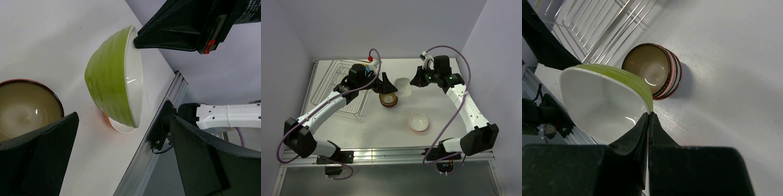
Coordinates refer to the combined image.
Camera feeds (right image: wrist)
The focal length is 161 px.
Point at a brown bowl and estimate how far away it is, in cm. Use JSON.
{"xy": [652, 67], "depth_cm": 37.0}
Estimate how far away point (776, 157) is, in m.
0.31
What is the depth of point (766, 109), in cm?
32.1
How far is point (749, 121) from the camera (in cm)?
33.2
